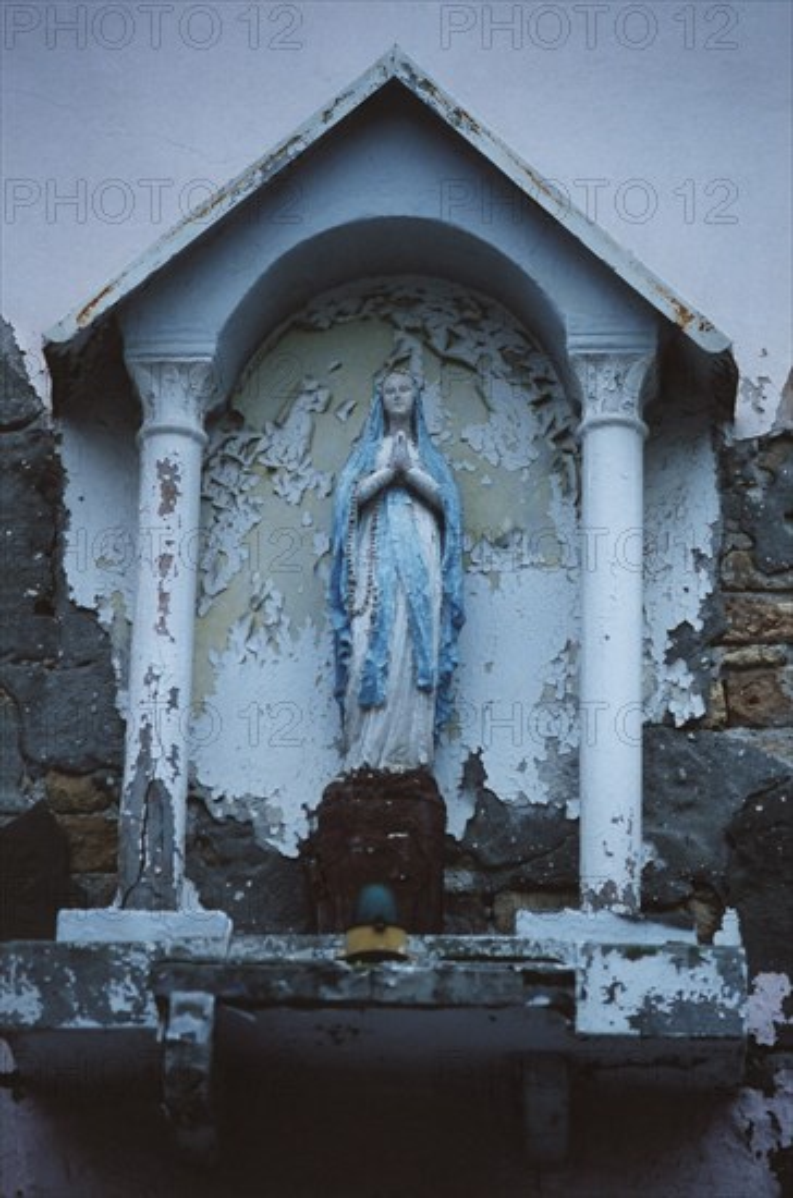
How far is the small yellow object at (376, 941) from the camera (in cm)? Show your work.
Endpoints: (344, 944), (408, 942)
Actual size: about 13.8 cm
Size in pixels = sqrt((408 - 344)^2 + (944 - 942)^2) = 64 px
Focal length: about 3240 px
Distance = focal length * actual size / size in pixels = 3240 * 13.8 / 64 = 698.6 cm
